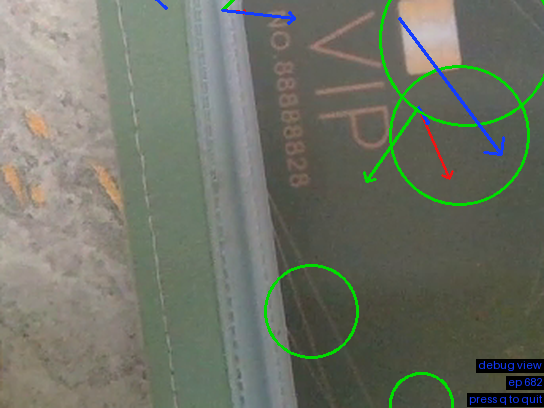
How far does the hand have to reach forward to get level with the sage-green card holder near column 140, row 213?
approx. 0.7 cm
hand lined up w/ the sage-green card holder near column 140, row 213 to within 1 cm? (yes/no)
no
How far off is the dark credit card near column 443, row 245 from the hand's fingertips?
approx. 2.7 cm
